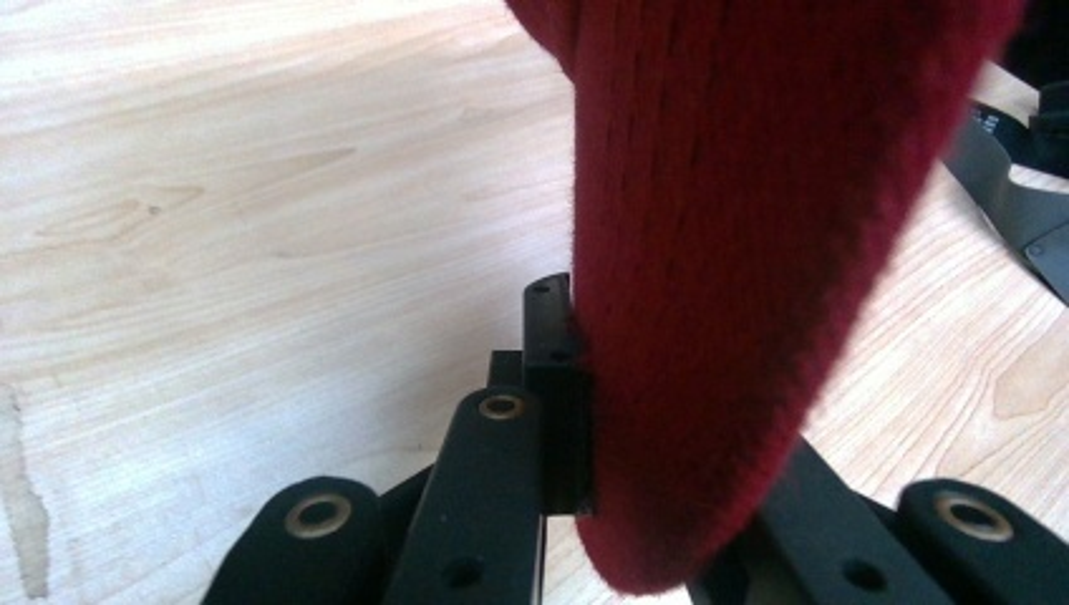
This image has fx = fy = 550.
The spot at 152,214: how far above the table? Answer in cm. ~0.0 cm
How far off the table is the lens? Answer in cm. ~19.3 cm
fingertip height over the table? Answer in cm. ~10.1 cm
